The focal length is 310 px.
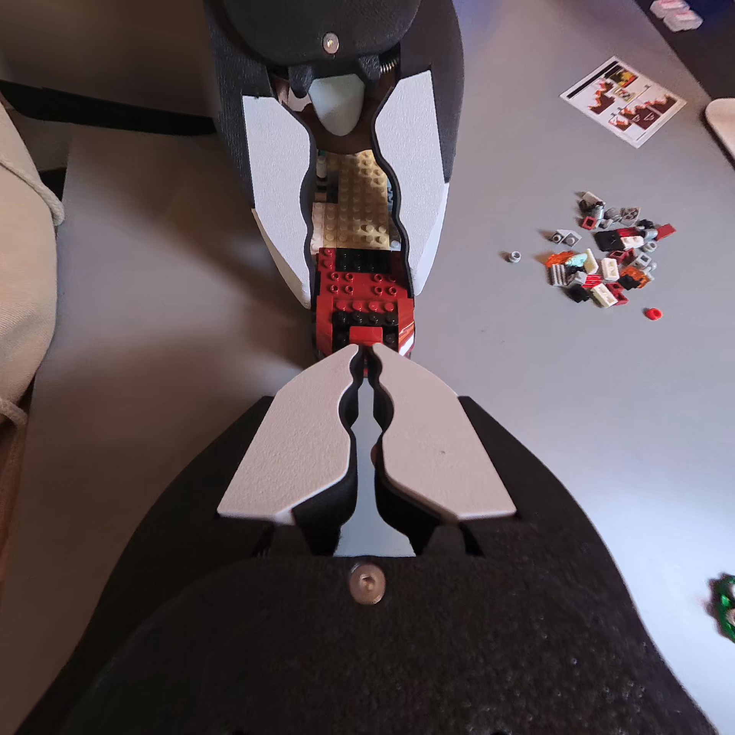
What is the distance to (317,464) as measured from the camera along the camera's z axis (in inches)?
2.93

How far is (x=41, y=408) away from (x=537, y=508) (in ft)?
0.753

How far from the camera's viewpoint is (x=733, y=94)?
30.1 cm

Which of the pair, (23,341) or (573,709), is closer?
(573,709)

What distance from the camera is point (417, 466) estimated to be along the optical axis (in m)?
0.074

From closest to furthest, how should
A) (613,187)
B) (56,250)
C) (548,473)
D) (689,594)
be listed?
(548,473), (689,594), (56,250), (613,187)

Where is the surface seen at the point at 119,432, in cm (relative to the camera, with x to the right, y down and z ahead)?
(-13.0, 3.4, 16.2)

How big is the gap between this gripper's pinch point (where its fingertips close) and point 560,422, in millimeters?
126

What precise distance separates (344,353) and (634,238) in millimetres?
248

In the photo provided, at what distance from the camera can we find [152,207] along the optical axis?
0.688ft

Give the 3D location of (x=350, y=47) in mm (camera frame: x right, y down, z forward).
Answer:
(-6, -121, 116)

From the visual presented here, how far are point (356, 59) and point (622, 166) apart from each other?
0.259 m

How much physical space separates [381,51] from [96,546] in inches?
9.67

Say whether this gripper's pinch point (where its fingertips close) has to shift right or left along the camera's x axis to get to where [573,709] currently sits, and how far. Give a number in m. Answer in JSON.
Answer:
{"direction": "right", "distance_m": 0.026}

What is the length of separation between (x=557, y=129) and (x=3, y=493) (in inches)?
17.73

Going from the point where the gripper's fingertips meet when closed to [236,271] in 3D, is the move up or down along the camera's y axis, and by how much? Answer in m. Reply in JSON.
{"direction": "up", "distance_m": 0.053}

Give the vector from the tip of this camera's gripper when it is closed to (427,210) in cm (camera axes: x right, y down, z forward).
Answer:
(2.9, -6.6, 0.2)

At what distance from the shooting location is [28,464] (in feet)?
0.503

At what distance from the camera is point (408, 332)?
6.07 inches

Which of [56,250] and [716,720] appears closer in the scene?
[716,720]

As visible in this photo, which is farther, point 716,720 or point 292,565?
point 716,720

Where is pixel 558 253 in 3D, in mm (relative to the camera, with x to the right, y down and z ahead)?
(133, -79, 215)

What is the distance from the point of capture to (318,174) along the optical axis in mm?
201

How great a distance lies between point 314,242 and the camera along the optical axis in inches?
7.26

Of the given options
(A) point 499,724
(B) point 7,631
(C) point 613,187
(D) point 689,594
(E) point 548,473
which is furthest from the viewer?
(C) point 613,187

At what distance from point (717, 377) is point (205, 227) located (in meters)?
0.348

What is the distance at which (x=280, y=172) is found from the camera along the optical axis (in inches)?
5.39
